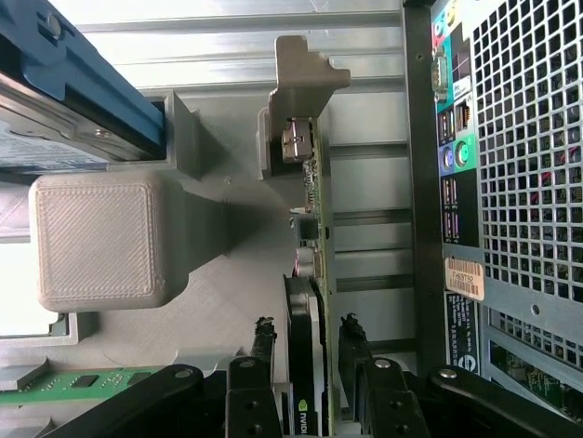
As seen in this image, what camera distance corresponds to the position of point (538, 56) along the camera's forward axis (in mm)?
126

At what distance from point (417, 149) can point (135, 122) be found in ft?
0.474

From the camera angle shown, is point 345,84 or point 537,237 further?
point 537,237

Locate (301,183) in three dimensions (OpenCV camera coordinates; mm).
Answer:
(6, -21, 217)

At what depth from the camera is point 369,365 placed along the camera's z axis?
10.4 centimetres

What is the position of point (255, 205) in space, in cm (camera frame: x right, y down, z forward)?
(-2.1, -0.8, 21.5)

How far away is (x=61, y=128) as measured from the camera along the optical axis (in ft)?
0.390

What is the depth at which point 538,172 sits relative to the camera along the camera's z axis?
12.7cm

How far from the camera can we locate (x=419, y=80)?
203 millimetres

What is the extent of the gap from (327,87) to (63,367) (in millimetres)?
217

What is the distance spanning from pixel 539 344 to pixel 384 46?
0.588 ft

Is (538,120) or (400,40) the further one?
(400,40)

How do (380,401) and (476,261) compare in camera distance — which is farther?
(476,261)

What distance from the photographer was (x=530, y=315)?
0.134 metres

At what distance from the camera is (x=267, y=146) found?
6.65 inches

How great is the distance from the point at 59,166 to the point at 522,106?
208 mm

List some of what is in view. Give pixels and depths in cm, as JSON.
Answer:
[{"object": "gpu", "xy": [311, 230], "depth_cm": 14.0}]

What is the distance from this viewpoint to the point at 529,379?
16.4 centimetres
